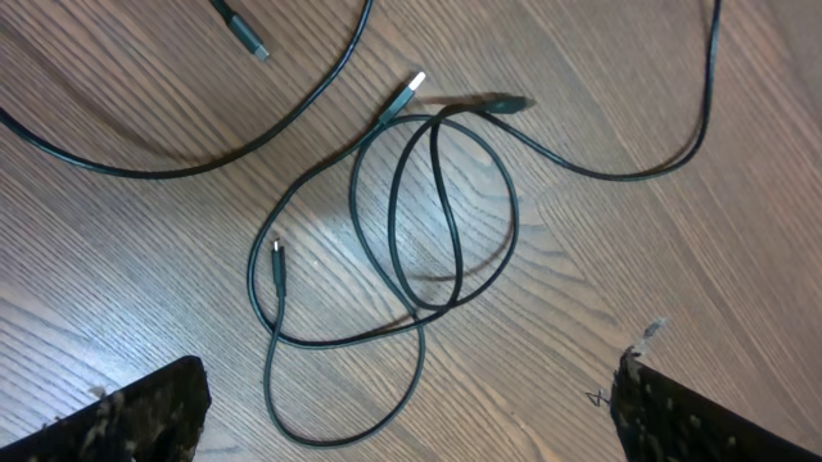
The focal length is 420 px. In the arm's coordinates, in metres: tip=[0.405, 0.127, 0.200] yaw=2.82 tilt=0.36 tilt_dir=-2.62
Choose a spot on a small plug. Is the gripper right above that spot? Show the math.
Small plug: at (275, 247)
Spot straight below the gripper: (339, 225)
Error right in the image ≈ -0.042 m
Error up in the image ≈ -0.010 m
Image right, in the arm's axes = (cos(yaw), sin(yaw)) = (cos(2.82), sin(2.82)) = (-0.949, 0.316)
Image up, in the arm's axes = (-sin(yaw), cos(yaw)) = (-0.316, -0.949)
Move = error right * image right + error up * image up = -0.042 * (-0.949, 0.316) + (-0.010) * (-0.316, -0.949) = (0.043, -0.004) m
Target = tip + move = (0.405, 0.127) + (0.043, -0.004) = (0.448, 0.123) m
Distance to move = sqrt(0.043^2 + (-0.004)^2) = 0.043 m
Lined up (within 0.02 m)? 0.043 >= 0.02, so no
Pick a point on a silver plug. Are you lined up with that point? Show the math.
Silver plug: at (409, 89)
Spot straight below the gripper: (339, 225)
Error right in the image ≈ 0.044 m
Error up in the image ≈ 0.090 m
Image right, in the arm's axes = (cos(yaw), sin(yaw)) = (cos(2.82), sin(2.82)) = (-0.949, 0.316)
Image up, in the arm's axes = (-sin(yaw), cos(yaw)) = (-0.316, -0.949)
Move = error right * image right + error up * image up = 0.044 * (-0.949, 0.316) + 0.090 * (-0.316, -0.949) = (-0.070, -0.072) m
Target = tip + move = (0.405, 0.127) + (-0.070, -0.072) = (0.335, 0.055) m
Distance to move = sqrt((-0.070)^2 + (-0.072)^2) = 0.100 m
Lined up (within 0.02 m)? 0.100 >= 0.02, so no
